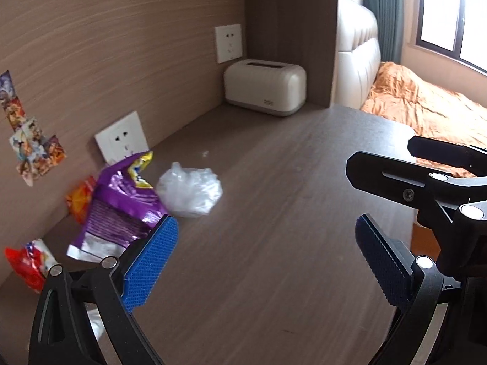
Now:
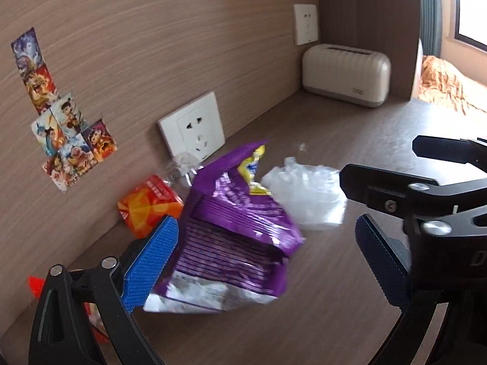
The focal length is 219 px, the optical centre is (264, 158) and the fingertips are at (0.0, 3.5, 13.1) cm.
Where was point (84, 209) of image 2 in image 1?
[45, 200]
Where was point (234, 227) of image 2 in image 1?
[118, 206]
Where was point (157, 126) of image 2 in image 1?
[93, 139]
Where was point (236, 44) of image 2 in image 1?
[157, 69]
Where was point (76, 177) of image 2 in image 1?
[39, 176]
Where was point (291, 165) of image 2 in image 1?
[174, 168]
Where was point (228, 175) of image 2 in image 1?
[121, 174]
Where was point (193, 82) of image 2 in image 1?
[120, 104]
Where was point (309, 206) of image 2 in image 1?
[180, 198]
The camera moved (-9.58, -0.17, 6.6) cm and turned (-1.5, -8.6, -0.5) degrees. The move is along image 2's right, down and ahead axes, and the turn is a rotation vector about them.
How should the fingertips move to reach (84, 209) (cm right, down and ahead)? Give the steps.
Match in image 1: (45, 200)
Lens distortion: too large to triangulate
Estimated depth ≈ 17.9 cm
Right of the camera ≈ -20.3 cm
Down from the camera ≈ 5.8 cm
From the fingertips = (right, down, depth) - fingertips = (-20.3, 5.8, 17.9) - (0.0, 3.5, 13.1) = (-20.3, 2.3, 4.8) cm
Is that point where the fingertips would close? no
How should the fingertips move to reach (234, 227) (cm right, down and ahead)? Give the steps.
Match in image 1: (118, 206)
Lens distortion: too large to triangulate
Estimated depth ≈ 12.7 cm
Right of the camera ≈ -1.8 cm
Down from the camera ≈ 4.2 cm
From the fingertips = (right, down, depth) - fingertips = (-1.8, 4.2, 12.7) - (0.0, 3.5, 13.1) = (-1.8, 0.7, -0.4) cm
Is that point where the fingertips would close? yes
